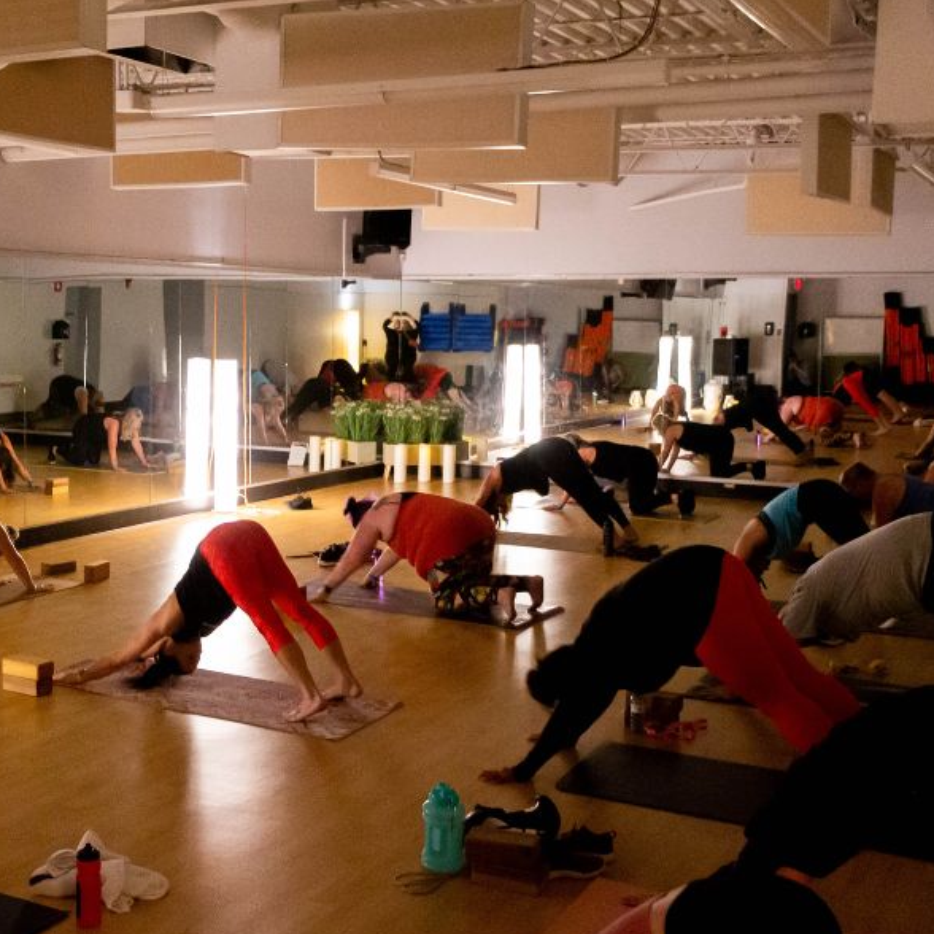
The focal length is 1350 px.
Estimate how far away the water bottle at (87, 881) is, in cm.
369.3
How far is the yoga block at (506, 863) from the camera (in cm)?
392.6
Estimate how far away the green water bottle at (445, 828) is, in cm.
403.1
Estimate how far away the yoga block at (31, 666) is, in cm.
582.4
